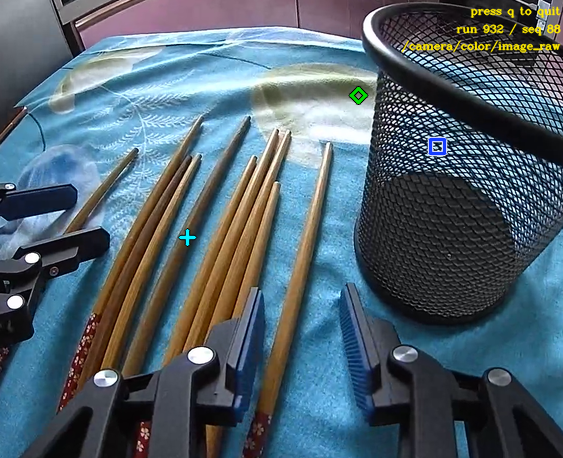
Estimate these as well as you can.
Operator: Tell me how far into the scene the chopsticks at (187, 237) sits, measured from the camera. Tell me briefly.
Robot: The chopsticks at (187, 237) sits 15 centimetres from the camera.
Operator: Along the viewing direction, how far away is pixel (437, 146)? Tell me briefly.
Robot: The z-distance from the camera to pixel (437, 146) is 7 centimetres.
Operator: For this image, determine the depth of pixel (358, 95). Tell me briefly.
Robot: In this image, the depth of pixel (358, 95) is roughly 21 centimetres.
